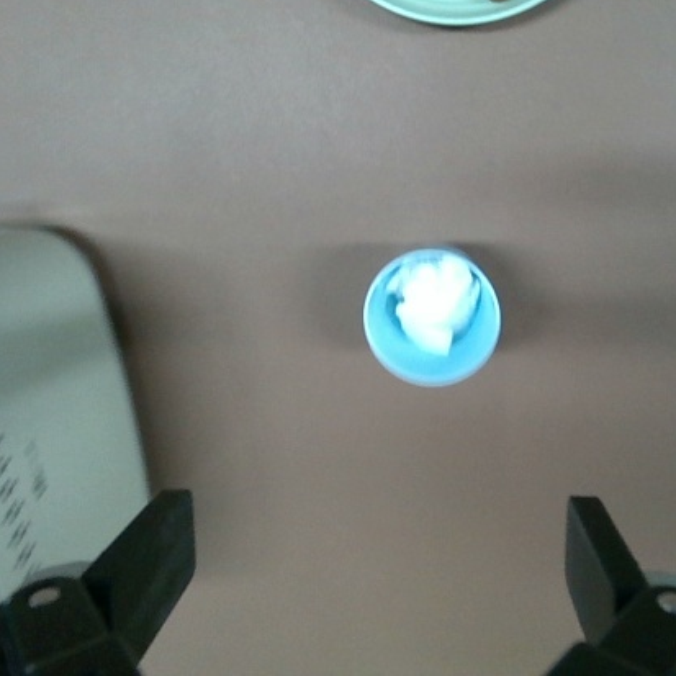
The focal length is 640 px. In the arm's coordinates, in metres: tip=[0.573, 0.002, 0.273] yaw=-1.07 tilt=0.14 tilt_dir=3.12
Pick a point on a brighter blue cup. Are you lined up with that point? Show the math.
Brighter blue cup: pixel (418, 365)
Spot straight below the gripper: (430, 310)
Error right in the image ≈ -0.007 m
Error up in the image ≈ -0.030 m
Image right, in the arm's axes = (cos(yaw), sin(yaw)) = (cos(-1.07), sin(-1.07)) = (0.480, -0.877)
Image up, in the arm's axes = (-sin(yaw), cos(yaw)) = (0.877, 0.480)
Move = error right × image right + error up × image up = -0.007 × (0.480, -0.877) + (-0.030) × (0.877, 0.480) = (-0.030, -0.008) m
Target = tip + move = (0.573, 0.002) + (-0.030, -0.008) = (0.543, -0.006) m
Length of the move = √((-0.030)² + (-0.008)²) = 0.031 m
Lined up (within 0.02 m)? 0.031 ≥ 0.02, so no
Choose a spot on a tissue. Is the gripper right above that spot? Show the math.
Tissue: pixel (436, 290)
Spot straight below the gripper: (430, 310)
Error right in the image ≈ 0.004 m
Error up in the image ≈ 0.013 m
Image right, in the arm's axes = (cos(yaw), sin(yaw)) = (cos(-1.07), sin(-1.07)) = (0.480, -0.877)
Image up, in the arm's axes = (-sin(yaw), cos(yaw)) = (0.877, 0.480)
Move = error right × image right + error up × image up = 0.004 × (0.480, -0.877) + 0.013 × (0.877, 0.480) = (0.013, 0.003) m
Target = tip + move = (0.573, 0.002) + (0.013, 0.003) = (0.586, 0.005) m
Length of the move = √(0.013² + 0.003²) = 0.013 m
Lined up (within 0.02 m)? 0.013 < 0.02, so yes
